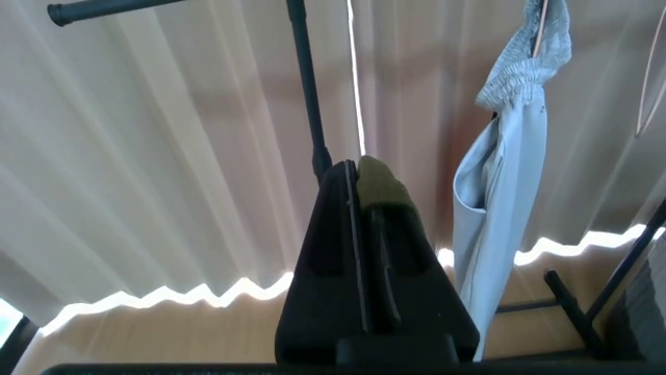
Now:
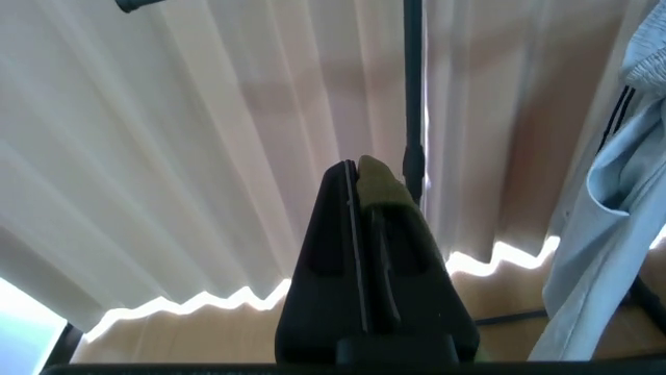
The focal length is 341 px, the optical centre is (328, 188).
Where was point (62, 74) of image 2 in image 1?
[25, 74]
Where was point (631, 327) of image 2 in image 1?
[552, 327]
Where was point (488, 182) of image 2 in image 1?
[424, 190]
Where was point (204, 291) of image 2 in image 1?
[164, 286]
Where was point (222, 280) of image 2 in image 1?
[181, 276]
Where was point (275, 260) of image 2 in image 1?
[232, 259]
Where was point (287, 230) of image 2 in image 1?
[240, 229]
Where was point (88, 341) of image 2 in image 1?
[44, 335]
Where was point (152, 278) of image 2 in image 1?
[114, 273]
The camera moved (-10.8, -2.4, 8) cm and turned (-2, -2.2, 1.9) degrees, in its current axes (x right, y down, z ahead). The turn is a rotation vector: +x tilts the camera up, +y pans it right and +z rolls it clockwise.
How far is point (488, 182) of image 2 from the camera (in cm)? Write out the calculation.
Match in image 1: (424, 190)
Lens distortion: small
Corrected for the turn = (424, 190) rotated by (2, 2.2, -1.9) degrees = (438, 175)
Parallax in x = 438 - 488 = -50 px
Pixels from centre = 438 - 328 = 110 px
Depth = (focal length × move right - pixels from centre × move ahead) / parallax = (341 × (-10.8) - 110 × 8) / (-50) = (-3682.8 - 880) / (-50) = -4562.8 / (-50) = 91.3 cm
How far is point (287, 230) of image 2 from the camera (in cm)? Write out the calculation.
Match in image 1: (240, 229)
Lens distortion: small
Corrected for the turn = (240, 229) rotated by (2, 2.2, -1.9) degrees = (255, 219)
Parallax in x = 255 - 287 = -32 px
Pixels from centre = 255 - 328 = -73 px
Depth = (focal length × move right - pixels from centre × move ahead) / parallax = (341 × (-10.8) - (-73) × 8) / (-32) = (-3682.8 - (-584)) / (-32) = -3098.8 / (-32) = 96.8 cm
